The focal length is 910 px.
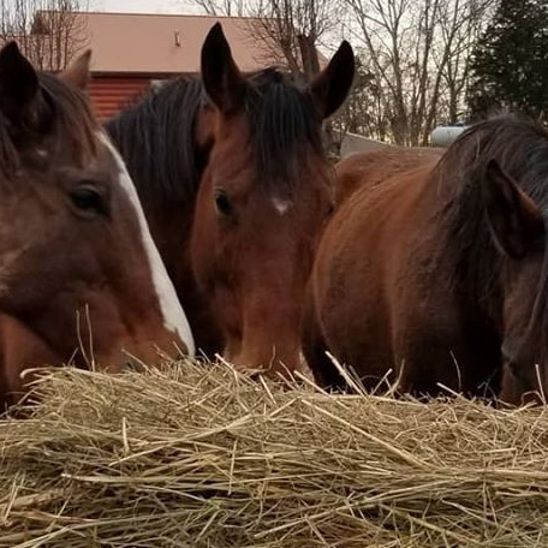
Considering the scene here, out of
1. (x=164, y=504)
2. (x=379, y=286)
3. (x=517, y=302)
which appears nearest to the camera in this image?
(x=164, y=504)

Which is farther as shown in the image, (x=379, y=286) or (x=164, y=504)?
(x=379, y=286)

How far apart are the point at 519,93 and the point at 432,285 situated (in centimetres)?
3966

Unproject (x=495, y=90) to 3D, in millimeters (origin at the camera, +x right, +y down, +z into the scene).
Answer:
(8670, -7254, 36466)

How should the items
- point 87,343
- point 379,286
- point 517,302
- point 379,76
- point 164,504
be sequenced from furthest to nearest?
point 379,76 → point 379,286 → point 517,302 → point 87,343 → point 164,504

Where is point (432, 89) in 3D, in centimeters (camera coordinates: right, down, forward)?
(496, -586, 2911)

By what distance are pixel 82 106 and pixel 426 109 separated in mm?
26792

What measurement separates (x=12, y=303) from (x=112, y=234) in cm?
34

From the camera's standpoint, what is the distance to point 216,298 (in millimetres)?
3392

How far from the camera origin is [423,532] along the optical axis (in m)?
1.60

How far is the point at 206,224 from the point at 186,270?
12.0 inches

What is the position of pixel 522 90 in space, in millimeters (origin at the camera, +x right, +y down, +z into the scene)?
(11015, -8233, 41493)

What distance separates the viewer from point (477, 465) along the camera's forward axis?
1704 millimetres

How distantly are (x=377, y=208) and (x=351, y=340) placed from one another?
0.78 meters

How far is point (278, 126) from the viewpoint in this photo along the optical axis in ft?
10.7

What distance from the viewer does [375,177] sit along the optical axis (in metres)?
6.20

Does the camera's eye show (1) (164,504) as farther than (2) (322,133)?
No

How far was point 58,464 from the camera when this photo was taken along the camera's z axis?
1723 mm

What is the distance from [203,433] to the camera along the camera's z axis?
1.69m

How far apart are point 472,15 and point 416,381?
91.5ft

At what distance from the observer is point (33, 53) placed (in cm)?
2033

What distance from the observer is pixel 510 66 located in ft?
132

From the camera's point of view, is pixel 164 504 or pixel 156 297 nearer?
pixel 164 504
